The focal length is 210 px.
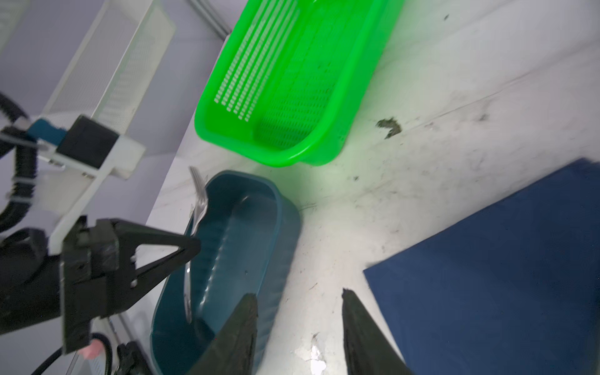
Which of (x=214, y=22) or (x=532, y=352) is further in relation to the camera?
(x=214, y=22)

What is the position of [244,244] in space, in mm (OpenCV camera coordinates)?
(-81, 90, 324)

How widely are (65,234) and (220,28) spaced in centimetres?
66.1

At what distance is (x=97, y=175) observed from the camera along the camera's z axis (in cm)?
15.9

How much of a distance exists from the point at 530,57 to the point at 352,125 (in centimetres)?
18.0

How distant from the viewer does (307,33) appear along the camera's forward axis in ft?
1.327

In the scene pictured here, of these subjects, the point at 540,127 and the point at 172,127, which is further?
the point at 172,127

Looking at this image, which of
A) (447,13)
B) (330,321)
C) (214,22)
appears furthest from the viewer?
(214,22)

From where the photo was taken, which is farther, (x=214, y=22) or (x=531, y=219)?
(x=214, y=22)

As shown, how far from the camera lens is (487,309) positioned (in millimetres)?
167

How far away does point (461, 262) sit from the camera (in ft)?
0.603

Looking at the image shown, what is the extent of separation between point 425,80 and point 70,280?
0.367m

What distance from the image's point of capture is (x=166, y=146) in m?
0.578

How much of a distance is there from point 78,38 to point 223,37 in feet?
1.115

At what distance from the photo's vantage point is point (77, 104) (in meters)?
0.403

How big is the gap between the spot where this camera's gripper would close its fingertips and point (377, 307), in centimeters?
15.6

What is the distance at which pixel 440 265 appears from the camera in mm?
191

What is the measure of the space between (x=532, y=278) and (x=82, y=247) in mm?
324

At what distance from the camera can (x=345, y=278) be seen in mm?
233

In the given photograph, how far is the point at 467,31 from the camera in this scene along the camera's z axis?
0.248 m

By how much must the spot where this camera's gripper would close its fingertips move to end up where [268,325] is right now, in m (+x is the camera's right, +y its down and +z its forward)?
(-0.032, 0.109, 0.154)

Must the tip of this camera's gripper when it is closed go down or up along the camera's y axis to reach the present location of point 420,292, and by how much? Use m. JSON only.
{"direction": "down", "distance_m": 0.045}

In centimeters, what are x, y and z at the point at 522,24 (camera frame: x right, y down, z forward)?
(23.6, -15.4, 21.9)

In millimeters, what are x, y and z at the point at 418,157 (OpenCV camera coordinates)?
(135, -25, 233)

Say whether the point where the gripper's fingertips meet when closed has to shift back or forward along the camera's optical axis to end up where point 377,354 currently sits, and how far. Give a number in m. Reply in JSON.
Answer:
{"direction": "back", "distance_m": 0.035}

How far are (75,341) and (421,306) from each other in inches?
10.29

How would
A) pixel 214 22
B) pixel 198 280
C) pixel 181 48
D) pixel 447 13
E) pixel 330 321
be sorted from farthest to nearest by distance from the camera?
pixel 214 22 > pixel 181 48 > pixel 198 280 > pixel 447 13 > pixel 330 321
